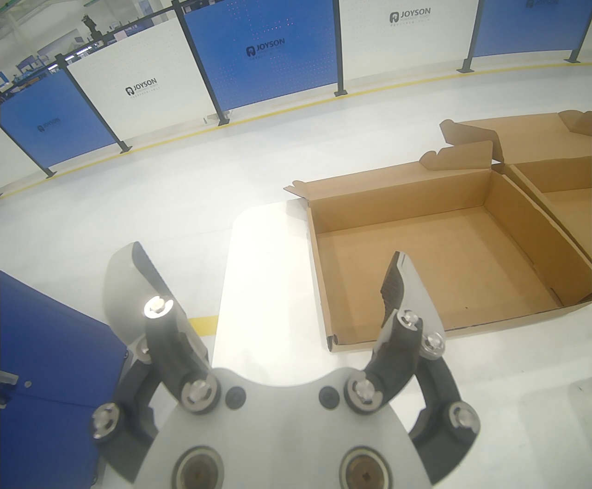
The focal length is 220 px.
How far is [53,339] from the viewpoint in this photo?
770mm

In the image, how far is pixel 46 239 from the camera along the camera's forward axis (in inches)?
80.36

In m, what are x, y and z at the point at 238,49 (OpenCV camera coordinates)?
(-0.507, -2.096, 2.275)

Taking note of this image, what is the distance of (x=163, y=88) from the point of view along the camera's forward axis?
8.335 feet

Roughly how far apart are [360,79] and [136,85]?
8.792 feet

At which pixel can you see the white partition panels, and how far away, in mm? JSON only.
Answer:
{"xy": [138, 98], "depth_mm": 2607}

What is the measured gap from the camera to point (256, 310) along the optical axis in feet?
1.14

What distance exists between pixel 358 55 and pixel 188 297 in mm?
2987

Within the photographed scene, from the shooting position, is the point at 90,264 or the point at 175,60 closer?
the point at 90,264

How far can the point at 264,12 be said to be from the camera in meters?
2.03

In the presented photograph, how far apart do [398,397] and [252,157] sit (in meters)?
2.16

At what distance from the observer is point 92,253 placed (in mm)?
1730

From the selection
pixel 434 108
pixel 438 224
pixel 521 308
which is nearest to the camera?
pixel 521 308

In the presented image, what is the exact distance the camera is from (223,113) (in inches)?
111.68

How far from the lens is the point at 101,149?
313.9 cm

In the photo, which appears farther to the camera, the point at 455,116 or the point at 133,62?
the point at 133,62

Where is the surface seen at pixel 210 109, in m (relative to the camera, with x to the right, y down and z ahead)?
(-0.970, -1.735, 2.773)

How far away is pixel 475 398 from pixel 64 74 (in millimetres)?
4051
